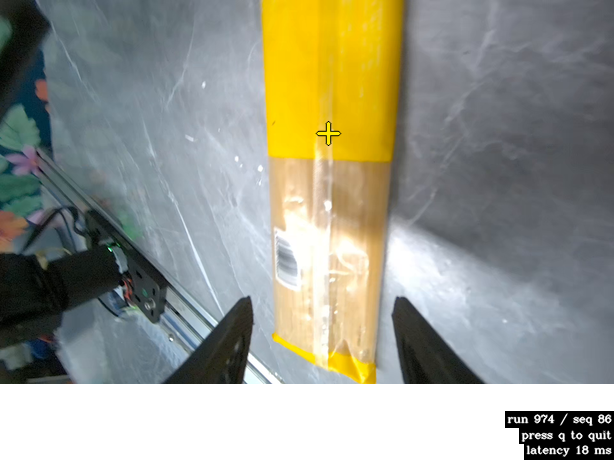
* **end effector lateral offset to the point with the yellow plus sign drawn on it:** Right 6 millimetres.
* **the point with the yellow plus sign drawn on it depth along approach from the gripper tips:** 64 millimetres.
